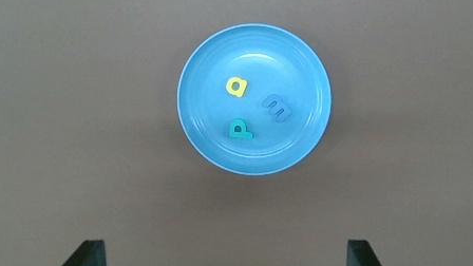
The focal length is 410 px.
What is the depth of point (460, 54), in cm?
54.1
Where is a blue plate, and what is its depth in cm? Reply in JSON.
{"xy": [253, 89], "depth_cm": 54.7}
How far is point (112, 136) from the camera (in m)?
0.57
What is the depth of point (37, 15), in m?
0.55
